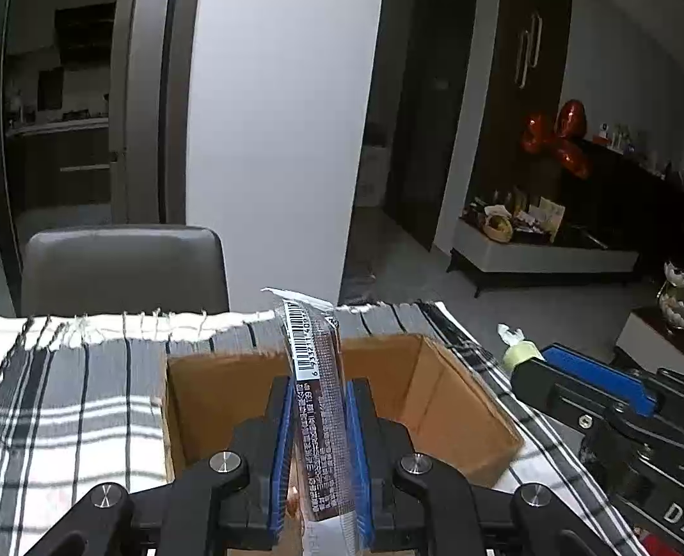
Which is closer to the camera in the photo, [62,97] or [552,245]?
[552,245]

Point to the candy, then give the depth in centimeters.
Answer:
(516, 347), 15.3 centimeters

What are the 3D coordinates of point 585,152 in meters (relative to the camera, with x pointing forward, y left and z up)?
(2.383, -1.790, 0.923)

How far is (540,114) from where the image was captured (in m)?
2.23

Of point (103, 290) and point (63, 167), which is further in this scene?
point (63, 167)

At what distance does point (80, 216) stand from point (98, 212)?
15.7 cm

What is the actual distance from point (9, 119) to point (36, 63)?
0.56 m

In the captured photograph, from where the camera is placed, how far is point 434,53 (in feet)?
8.76

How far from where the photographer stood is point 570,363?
0.491 ft

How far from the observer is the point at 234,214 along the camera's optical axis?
4.270ft

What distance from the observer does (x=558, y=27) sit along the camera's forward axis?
1.99 meters

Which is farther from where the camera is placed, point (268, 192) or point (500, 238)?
point (500, 238)

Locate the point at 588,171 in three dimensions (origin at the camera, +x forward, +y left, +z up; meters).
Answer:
(2.194, -1.654, 0.715)

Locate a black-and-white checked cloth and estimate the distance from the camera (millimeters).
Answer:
(68, 398), 373 millimeters

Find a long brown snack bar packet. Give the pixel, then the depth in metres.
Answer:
(320,430), 0.111 metres

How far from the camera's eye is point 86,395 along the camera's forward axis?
387mm

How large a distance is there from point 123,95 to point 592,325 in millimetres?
2890

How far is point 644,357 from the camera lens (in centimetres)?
149.8

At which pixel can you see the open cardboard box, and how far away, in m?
(459,398), 0.310 m

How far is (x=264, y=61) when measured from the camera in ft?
3.55

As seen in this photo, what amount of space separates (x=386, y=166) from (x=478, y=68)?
1.40 metres
